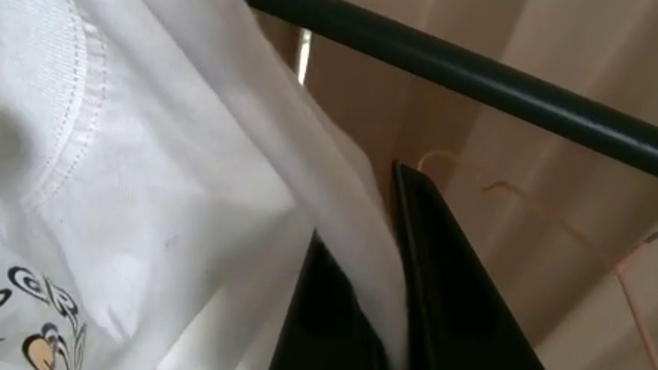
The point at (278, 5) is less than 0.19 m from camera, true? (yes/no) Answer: no
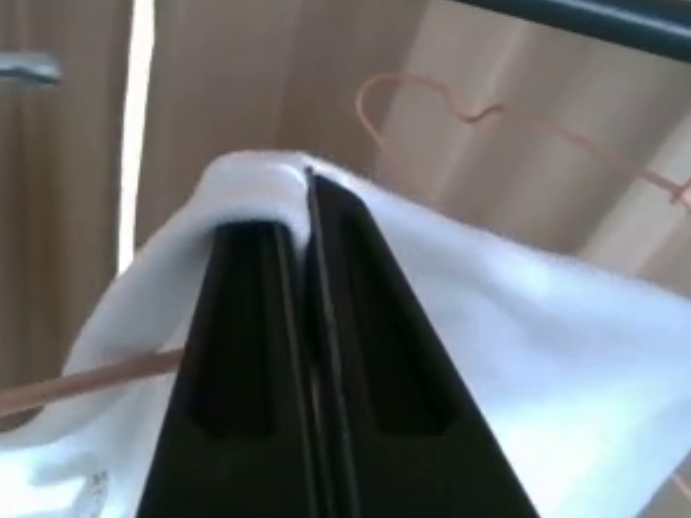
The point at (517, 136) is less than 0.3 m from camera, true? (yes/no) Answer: no
